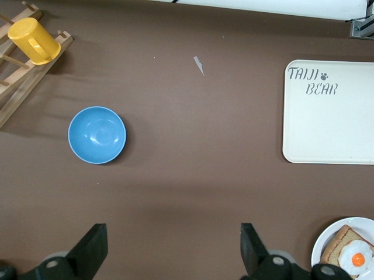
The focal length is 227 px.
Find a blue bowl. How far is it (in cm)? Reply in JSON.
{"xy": [97, 134], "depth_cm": 55.7}
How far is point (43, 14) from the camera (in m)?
0.57
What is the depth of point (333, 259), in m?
0.55
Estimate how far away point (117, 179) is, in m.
0.57
